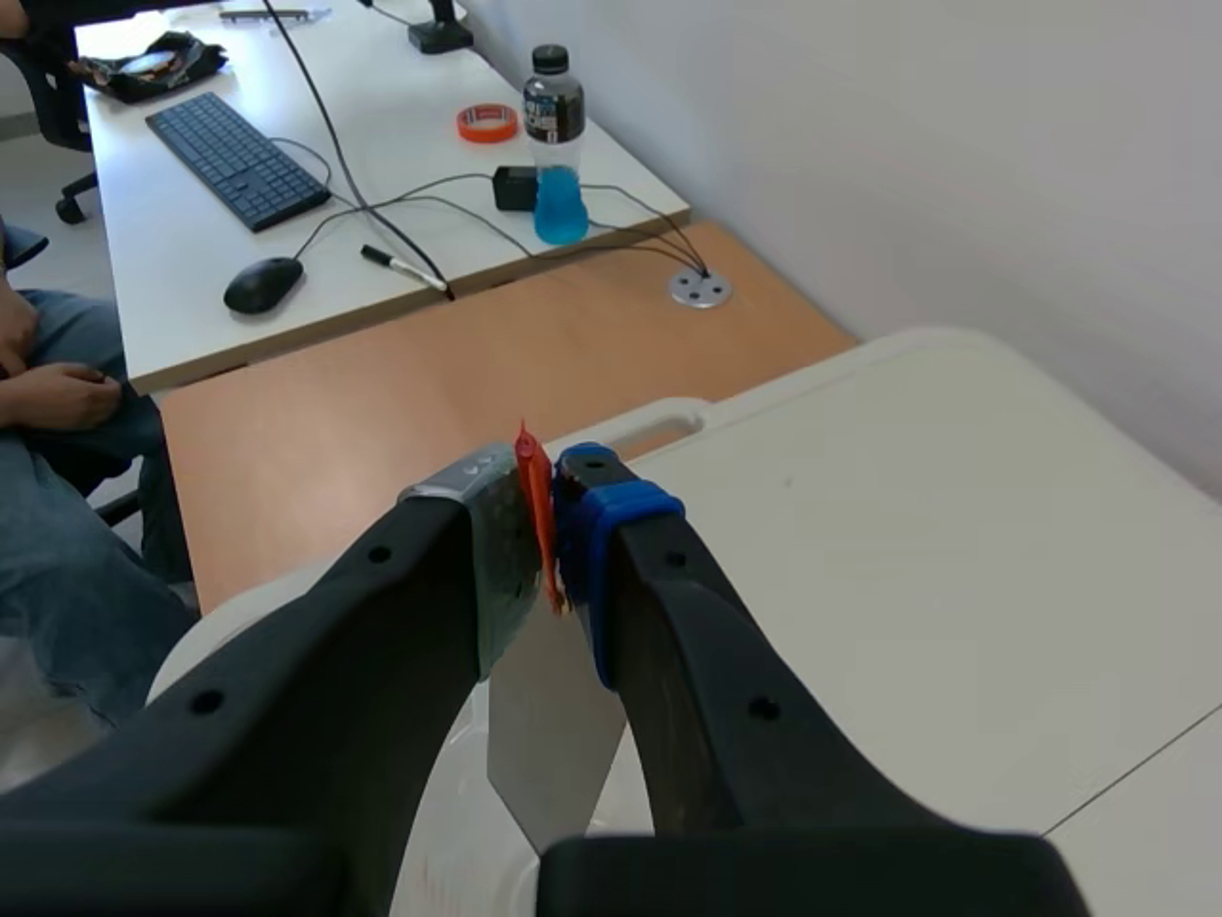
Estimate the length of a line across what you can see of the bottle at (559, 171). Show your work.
Actual size ≈ 22.2 cm
Edge pixels: (550, 44), (564, 242)
Size in the image = √((564 - 550)² + (242 - 44)²) = 198 px
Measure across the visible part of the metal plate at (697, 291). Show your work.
Actual size ≈ 7.4 cm
Edge pixels: (668, 286), (731, 293)
Size in the image = √((731 - 668)² + (293 - 286)²) = 63 px
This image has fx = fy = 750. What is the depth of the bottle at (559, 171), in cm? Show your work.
Depth = focal length × actual size / size in the image = 750 × 22.2 / 198 = 84.1 cm
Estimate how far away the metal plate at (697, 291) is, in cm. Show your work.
Depth = focal length × actual size / size in the image = 750 × 7.4 / 63 = 88.1 cm
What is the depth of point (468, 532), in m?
0.10
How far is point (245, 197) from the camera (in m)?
0.96
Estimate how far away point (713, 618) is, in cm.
7.8
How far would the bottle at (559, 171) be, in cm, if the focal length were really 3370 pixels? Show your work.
Depth = focal length × actual size / size in the image = 3370 × 22.2 / 198 = 377.8 cm
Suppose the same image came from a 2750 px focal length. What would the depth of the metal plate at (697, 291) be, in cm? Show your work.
Depth = focal length × actual size / size in the image = 2750 × 7.4 / 63 = 323.0 cm
